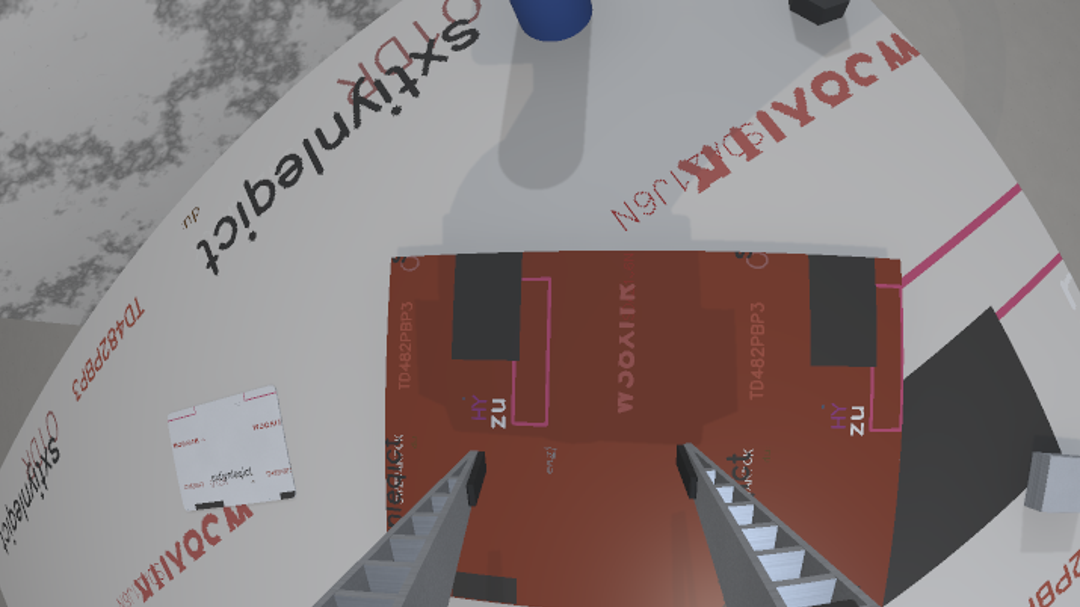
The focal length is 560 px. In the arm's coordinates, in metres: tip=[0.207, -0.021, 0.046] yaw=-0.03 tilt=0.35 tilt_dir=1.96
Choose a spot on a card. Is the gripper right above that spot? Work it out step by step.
Card: pixel (231, 452)
Where the gripper would land: (589, 449)
Offset right in the image: about -0.180 m
Offset up in the image: about -0.005 m
Image right, in the arm's axes = (cos(yaw), sin(yaw)) = (cos(-0.03), sin(-0.03)) = (1.000, -0.030)
Image up, in the arm's axes = (-sin(yaw), cos(yaw)) = (0.030, 1.000)
Move = offset right * image right + offset up * image up = -0.180 * (1.000, -0.030) + (-0.005) * (0.030, 1.000) = (-0.180, 0.000) m
Target = tip + move = (0.207, -0.021) + (-0.180, 0.000) = (0.027, -0.021) m
Length of the move = sqrt((-0.180)^2 + 0.000^2) = 0.180 m
Lined up (within 0.02 m)? 0.180 >= 0.02, so no
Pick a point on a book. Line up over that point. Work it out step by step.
Book: pixel (617, 405)
Where the gripper would land: (589, 449)
Offset right in the image: about 0.011 m
Offset up in the image: about 0.016 m
Image right, in the arm's axes = (cos(yaw), sin(yaw)) = (cos(-0.03), sin(-0.03)) = (1.000, -0.030)
Image up, in the arm's axes = (-sin(yaw), cos(yaw)) = (0.030, 1.000)
Move = offset right * image right + offset up * image up = 0.011 * (1.000, -0.030) + 0.016 * (0.030, 1.000) = (0.011, 0.016) m
Target = tip + move = (0.207, -0.021) + (0.011, 0.016) = (0.218, -0.005) m
Length of the move = sqrt(0.011^2 + 0.016^2) = 0.019 m
Lined up already (within 0.02 m)? 0.019 < 0.02, so yes
